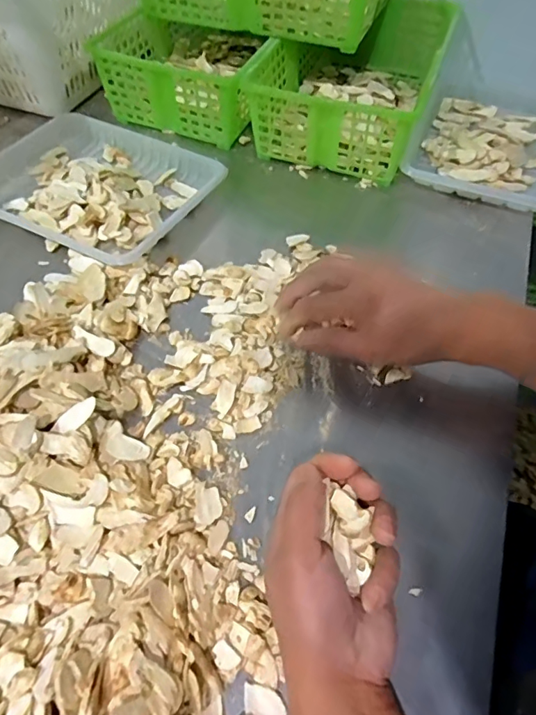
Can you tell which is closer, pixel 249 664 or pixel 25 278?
pixel 249 664

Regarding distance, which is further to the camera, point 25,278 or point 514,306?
point 25,278

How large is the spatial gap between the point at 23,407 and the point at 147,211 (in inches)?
9.86

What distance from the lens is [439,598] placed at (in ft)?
1.175

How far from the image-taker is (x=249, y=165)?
2.080 ft

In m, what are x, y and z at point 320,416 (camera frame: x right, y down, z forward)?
(0.045, 0.049, 0.429)

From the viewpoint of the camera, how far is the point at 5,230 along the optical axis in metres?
0.523

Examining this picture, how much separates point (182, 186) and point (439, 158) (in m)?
0.332

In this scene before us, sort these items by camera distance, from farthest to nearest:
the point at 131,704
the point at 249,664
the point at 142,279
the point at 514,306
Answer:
the point at 142,279, the point at 514,306, the point at 249,664, the point at 131,704

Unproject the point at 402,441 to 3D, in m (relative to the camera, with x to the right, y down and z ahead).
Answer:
(0.114, 0.069, 0.427)

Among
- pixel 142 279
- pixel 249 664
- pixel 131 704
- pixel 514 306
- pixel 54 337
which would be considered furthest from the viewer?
pixel 142 279

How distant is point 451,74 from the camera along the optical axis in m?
0.796

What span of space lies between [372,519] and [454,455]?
5.49 inches

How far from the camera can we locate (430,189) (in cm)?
59.7

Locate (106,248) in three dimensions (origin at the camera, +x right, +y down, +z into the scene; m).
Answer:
(-0.177, -0.121, 0.531)

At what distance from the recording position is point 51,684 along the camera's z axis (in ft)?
0.983

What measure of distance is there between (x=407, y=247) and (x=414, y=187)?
92mm

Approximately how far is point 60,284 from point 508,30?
30.92 inches

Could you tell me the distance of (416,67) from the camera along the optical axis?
2.542 ft

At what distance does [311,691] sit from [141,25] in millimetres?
816

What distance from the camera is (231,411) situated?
429 millimetres

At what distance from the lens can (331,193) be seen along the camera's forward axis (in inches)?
23.88

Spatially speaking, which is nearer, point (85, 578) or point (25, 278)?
point (85, 578)
